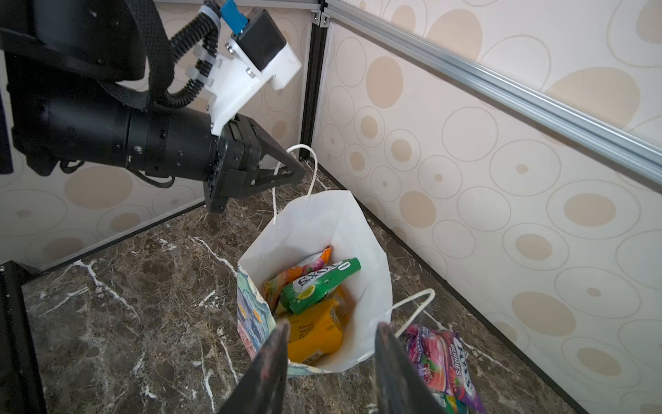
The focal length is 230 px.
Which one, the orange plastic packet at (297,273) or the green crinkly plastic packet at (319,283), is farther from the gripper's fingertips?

the orange plastic packet

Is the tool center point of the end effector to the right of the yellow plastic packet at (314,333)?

yes

